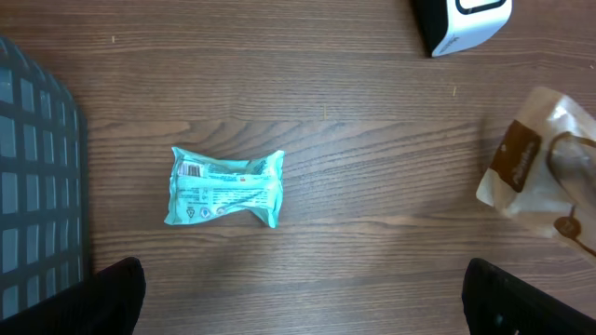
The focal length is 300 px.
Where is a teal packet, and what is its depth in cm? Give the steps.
Pixel: (218, 187)
Opposite edges: (170, 186), (282, 189)
Span in the image = sqrt((282 - 170)**2 + (189 - 186)**2) = 112 px
True span ~ 12.3 cm
Distance from the camera = focal length * true span / span in the image = 300 * 12.3 / 112 = 32.9 cm
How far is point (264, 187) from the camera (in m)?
0.323
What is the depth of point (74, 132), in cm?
29.2
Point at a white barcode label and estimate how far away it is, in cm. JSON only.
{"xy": [189, 168], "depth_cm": 32.2}
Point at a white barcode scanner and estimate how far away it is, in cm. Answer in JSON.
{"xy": [460, 22], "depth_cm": 34.7}
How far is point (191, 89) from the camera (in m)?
0.353
